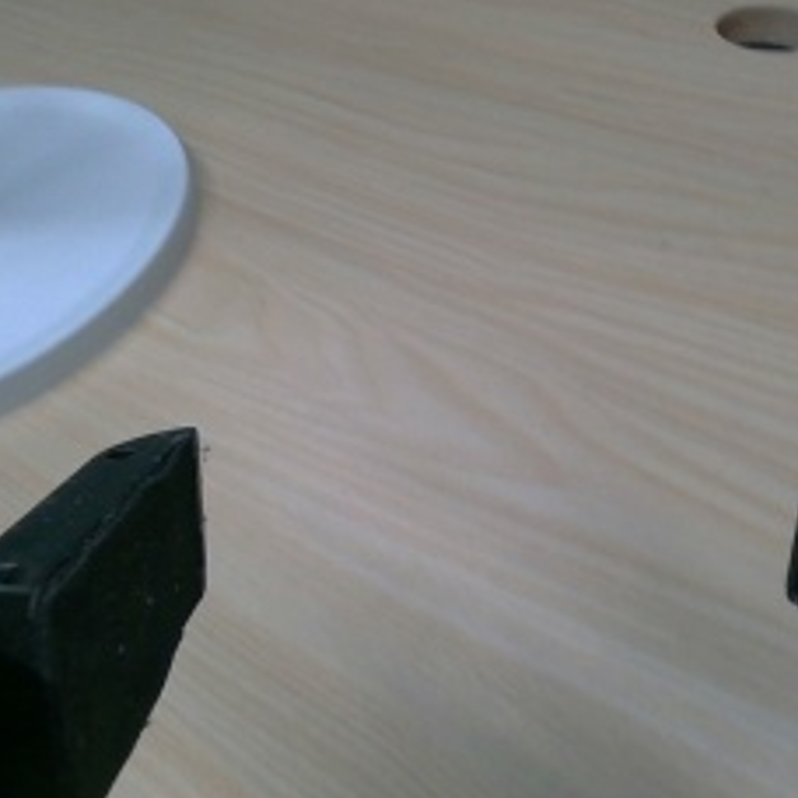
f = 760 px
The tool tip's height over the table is 0.078 m.
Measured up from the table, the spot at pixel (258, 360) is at 0.000 m.
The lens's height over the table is 0.170 m.
